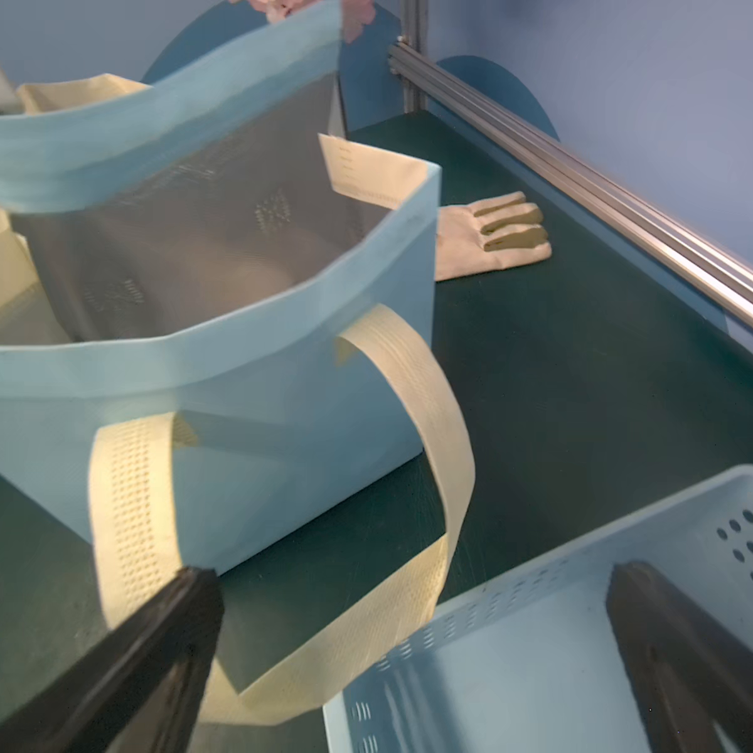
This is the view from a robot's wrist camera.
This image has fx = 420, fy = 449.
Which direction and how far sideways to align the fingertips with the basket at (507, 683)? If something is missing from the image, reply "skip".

right 0.066 metres

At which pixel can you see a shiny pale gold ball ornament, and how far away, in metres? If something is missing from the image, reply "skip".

skip

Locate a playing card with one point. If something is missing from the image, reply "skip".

skip

